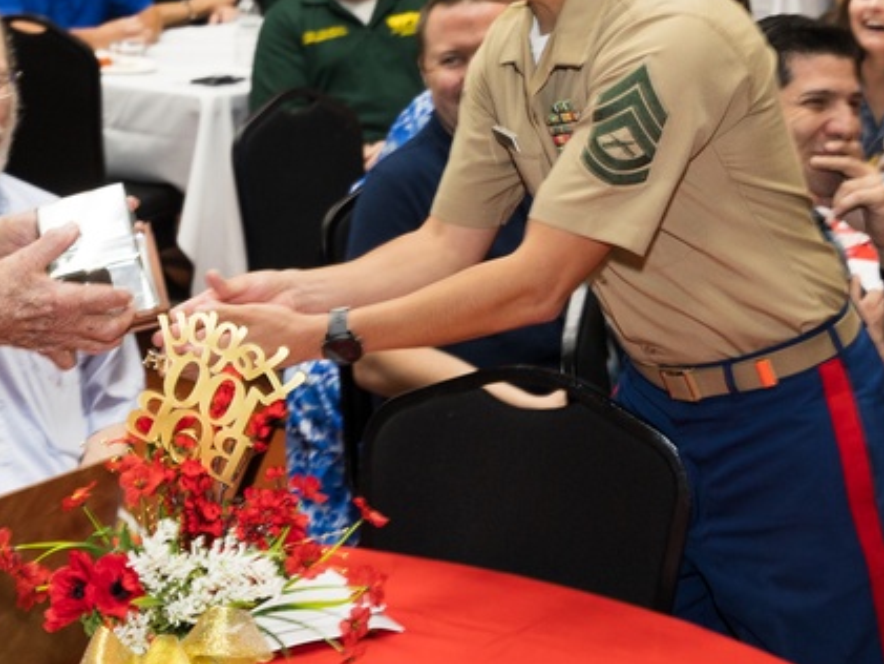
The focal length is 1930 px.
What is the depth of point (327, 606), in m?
2.23
